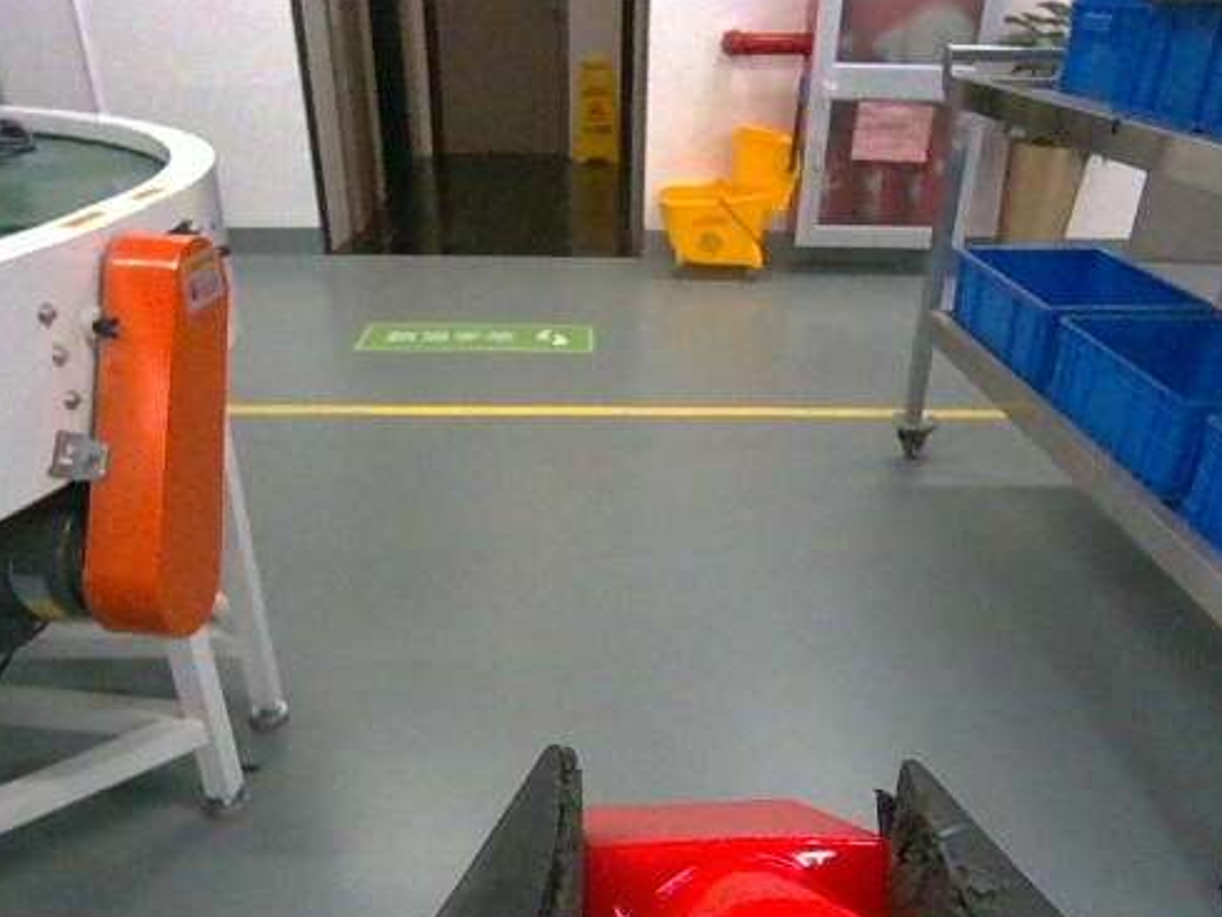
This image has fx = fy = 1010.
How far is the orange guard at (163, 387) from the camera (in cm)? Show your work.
True size ≈ 42.9 cm
Edge pixels: (149, 632), (172, 235)
Apparent size = √((172 - 149)² + (632 - 235)²) = 398 px
Distance from the camera = focal length × true size / apparent size = 1010 × 42.9 / 398 = 108.9 cm
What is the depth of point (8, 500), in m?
0.991
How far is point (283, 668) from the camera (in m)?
1.794
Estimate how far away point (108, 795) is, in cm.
150.8
